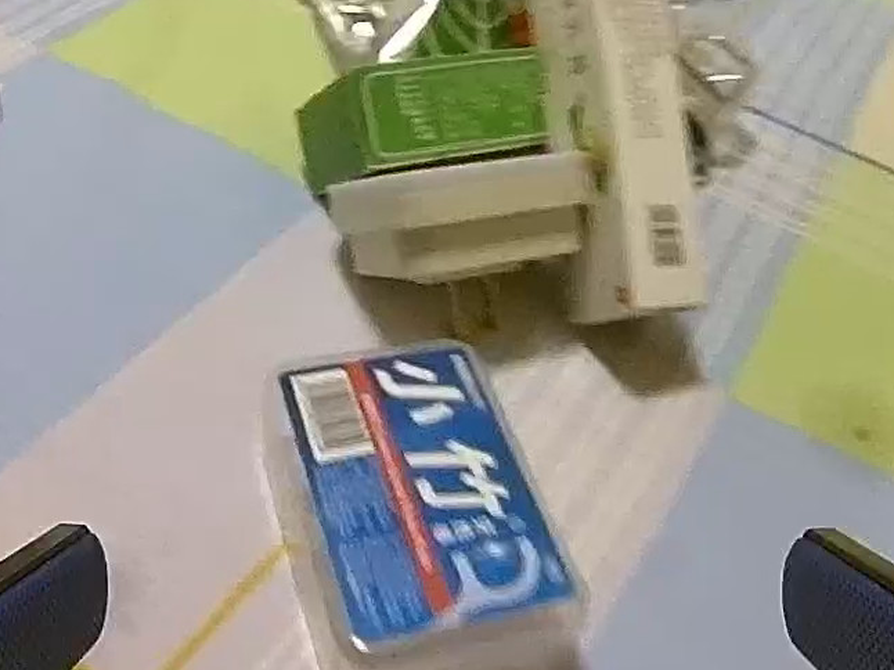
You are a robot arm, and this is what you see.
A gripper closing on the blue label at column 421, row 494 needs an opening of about 4.6 cm.
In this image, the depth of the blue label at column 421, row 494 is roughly 21.9 cm.
